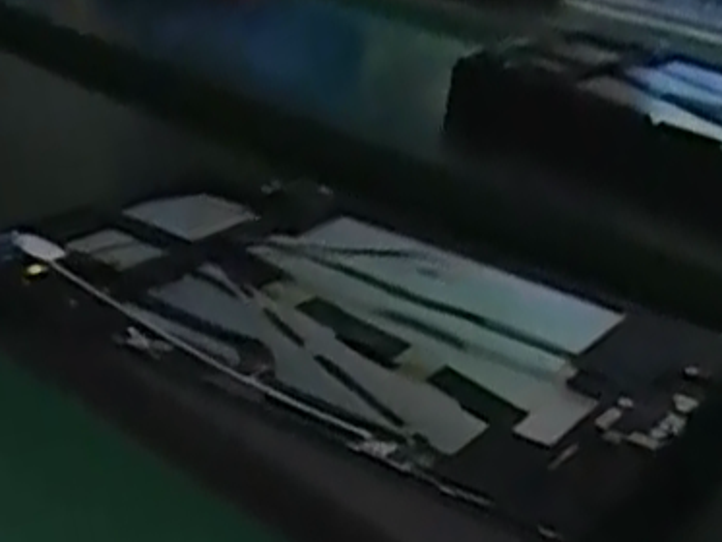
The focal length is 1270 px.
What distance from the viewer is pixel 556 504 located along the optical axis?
338 millimetres

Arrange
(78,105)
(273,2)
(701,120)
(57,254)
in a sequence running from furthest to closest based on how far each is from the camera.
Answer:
(273,2) → (78,105) → (701,120) → (57,254)

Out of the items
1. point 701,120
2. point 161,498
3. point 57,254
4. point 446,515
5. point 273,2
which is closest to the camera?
point 446,515

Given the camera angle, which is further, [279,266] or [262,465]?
[279,266]

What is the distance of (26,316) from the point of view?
430 mm

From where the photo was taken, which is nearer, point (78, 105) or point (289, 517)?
point (289, 517)

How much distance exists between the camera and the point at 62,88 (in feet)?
2.398

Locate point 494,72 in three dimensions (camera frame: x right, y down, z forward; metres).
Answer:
(0.076, -0.112, 0.722)

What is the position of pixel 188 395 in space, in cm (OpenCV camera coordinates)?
(-5.2, 3.8, 38.9)

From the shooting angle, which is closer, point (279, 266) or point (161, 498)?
point (161, 498)

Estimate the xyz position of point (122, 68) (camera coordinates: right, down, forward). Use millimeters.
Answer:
(-138, -117, 751)

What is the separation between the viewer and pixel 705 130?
25.53 inches

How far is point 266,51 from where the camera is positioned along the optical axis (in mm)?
989

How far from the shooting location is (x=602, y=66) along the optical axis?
751 mm

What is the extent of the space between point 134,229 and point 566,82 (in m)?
0.343

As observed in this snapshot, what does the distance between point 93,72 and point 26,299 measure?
12.91 inches

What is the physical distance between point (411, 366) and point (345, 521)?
7.0 centimetres

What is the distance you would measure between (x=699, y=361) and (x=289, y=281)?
14.6 centimetres

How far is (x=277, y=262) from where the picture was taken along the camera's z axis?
1.524 feet

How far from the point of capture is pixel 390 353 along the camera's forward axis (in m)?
0.414

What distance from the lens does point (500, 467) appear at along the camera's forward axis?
361 mm

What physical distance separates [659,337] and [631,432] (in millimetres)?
58

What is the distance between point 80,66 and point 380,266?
326mm
